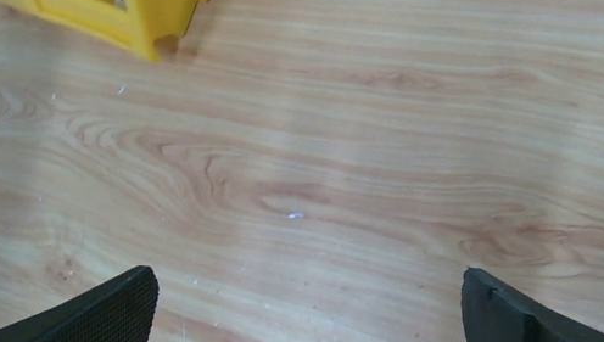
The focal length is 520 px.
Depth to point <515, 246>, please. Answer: Close to 263 millimeters.
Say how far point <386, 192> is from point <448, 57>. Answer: Looks like 83 millimeters.
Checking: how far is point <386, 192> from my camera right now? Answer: Point <386, 192> sits about 295 millimeters away.
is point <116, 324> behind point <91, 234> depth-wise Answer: no
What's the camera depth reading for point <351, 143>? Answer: 308 millimeters from the camera.
